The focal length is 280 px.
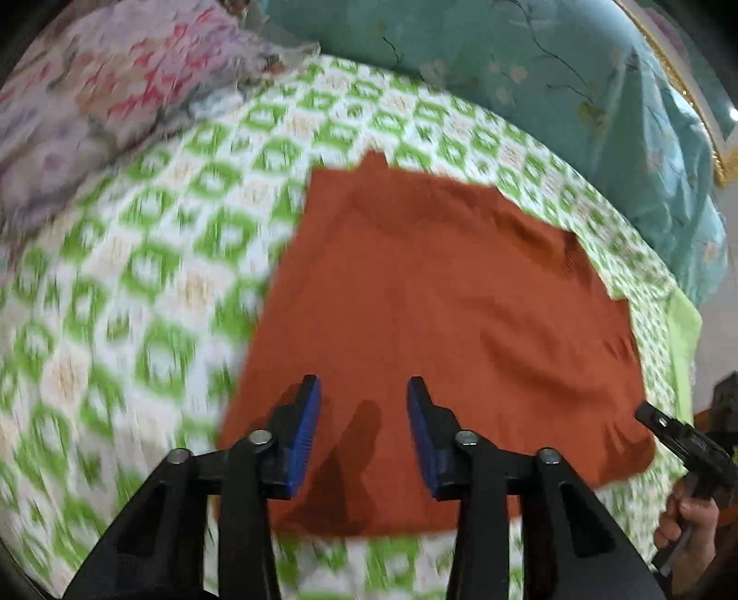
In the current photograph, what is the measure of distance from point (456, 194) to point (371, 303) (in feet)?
0.505

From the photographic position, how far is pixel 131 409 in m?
0.118

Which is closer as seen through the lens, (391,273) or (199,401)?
(199,401)

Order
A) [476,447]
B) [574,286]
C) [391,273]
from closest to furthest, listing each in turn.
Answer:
[476,447] < [391,273] < [574,286]

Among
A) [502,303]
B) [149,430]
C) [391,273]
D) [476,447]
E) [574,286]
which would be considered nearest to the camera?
[476,447]

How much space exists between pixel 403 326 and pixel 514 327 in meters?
0.104

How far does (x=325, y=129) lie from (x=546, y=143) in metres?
0.324

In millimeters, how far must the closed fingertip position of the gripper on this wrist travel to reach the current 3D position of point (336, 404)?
21

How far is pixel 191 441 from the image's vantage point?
0.127m

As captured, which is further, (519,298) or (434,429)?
(519,298)

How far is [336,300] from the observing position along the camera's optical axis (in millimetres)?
177

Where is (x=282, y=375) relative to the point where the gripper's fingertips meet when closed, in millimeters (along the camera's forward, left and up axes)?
(7, 40, 2)

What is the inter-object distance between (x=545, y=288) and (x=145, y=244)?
1.229 ft

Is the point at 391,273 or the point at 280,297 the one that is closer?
the point at 280,297

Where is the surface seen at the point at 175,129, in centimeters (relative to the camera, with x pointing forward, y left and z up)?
(19.5, 18.9, 18.1)

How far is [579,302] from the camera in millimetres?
289

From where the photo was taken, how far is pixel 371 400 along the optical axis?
5.73 inches

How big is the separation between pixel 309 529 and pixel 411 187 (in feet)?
0.834

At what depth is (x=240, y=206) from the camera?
19.5cm

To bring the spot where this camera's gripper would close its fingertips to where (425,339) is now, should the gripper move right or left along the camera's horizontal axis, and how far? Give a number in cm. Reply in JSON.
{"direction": "right", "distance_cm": 4.1}

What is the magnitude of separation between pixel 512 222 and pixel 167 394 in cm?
34.2

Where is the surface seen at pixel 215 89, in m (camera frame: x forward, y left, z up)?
(0.214, 0.165, 0.246)

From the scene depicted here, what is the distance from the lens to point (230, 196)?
19.6 centimetres

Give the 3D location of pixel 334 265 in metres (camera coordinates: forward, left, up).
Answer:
(0.187, 0.019, 0.030)

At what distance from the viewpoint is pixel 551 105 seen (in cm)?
25.2

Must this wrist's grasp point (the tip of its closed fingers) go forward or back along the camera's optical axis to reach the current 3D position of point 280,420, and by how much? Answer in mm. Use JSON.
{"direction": "back", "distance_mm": 54}

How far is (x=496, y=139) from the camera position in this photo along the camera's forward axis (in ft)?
0.955
